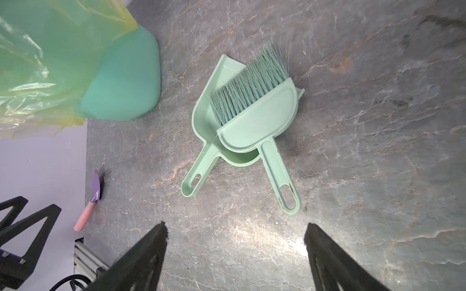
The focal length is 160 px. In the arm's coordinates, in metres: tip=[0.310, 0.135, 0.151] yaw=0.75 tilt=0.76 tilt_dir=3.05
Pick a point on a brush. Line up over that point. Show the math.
Brush: pixel (259, 118)
Going straight down, the gripper lands at: (280, 197)
Offset right in the picture ≈ -0.030 m
Offset up in the picture ≈ 0.084 m
Picture right, in the arm's axes = (cos(yaw), sin(yaw)) = (cos(0.75), sin(0.75)) = (0.732, 0.682)
Picture up, in the arm's axes = (-sin(yaw), cos(yaw)) = (-0.682, 0.732)
Move = offset right × picture right + offset up × picture up = -0.030 × (0.732, 0.682) + 0.084 × (-0.682, 0.732) = (-0.079, 0.041) m
New position = tip + move = (0.310, 0.135) + (-0.079, 0.041) = (0.231, 0.176) m
Length of the move = √((-0.079)² + 0.041²) = 0.089 m
Lined up already (within 0.02 m)? 0.089 ≥ 0.02, so no
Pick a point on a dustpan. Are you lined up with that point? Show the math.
Dustpan: pixel (204, 110)
Going straight down, the gripper lands at: (280, 197)
Offset right in the picture ≈ -0.138 m
Offset up in the picture ≈ 0.111 m
Picture right, in the arm's axes = (cos(yaw), sin(yaw)) = (cos(0.75), sin(0.75)) = (0.732, 0.682)
Picture up, in the arm's axes = (-sin(yaw), cos(yaw)) = (-0.682, 0.732)
Move = offset right × picture right + offset up × picture up = -0.138 × (0.732, 0.682) + 0.111 × (-0.682, 0.732) = (-0.177, -0.013) m
New position = tip + move = (0.310, 0.135) + (-0.177, -0.013) = (0.133, 0.122) m
Length of the move = √((-0.177)² + (-0.013)²) = 0.177 m
Lined up (within 0.02 m)? 0.177 ≥ 0.02, so no
